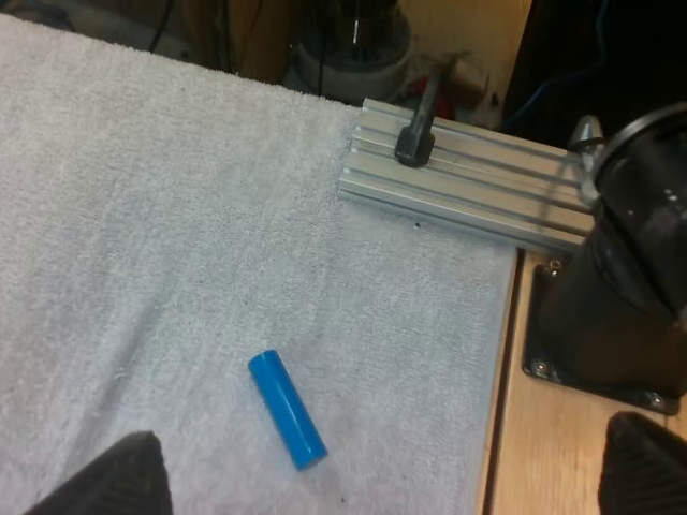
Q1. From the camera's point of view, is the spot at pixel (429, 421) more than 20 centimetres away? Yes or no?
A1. Yes

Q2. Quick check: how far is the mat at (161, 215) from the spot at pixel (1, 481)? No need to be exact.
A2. 17 centimetres

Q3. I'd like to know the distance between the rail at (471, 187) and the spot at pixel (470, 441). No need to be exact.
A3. 16 centimetres

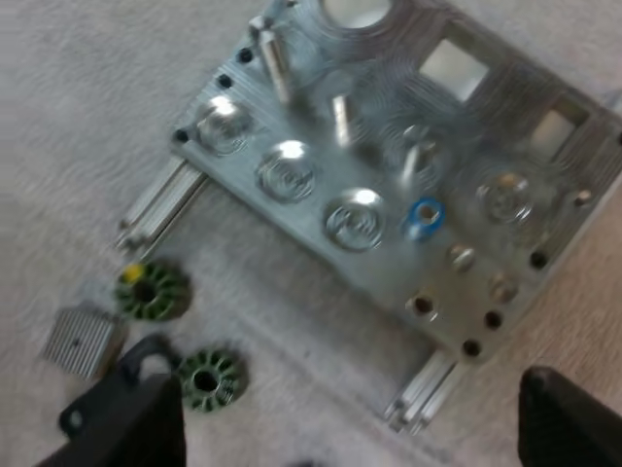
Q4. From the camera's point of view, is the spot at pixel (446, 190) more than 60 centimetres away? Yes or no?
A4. No

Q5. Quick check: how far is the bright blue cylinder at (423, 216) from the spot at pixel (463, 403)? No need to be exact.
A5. 14 centimetres

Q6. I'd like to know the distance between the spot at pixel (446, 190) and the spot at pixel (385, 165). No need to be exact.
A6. 4 centimetres

